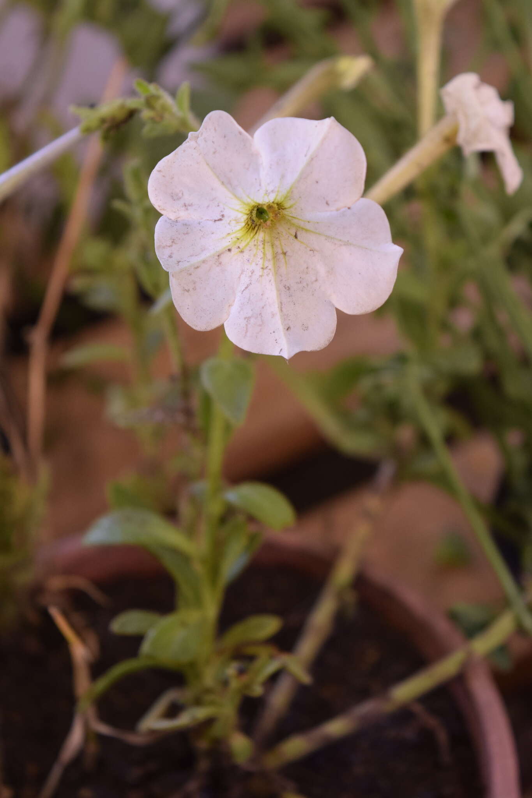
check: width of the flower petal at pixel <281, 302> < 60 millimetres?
yes
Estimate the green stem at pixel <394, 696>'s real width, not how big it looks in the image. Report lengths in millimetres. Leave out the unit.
6
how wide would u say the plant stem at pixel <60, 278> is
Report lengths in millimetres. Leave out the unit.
4
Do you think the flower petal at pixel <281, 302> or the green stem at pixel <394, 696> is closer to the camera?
flower petal
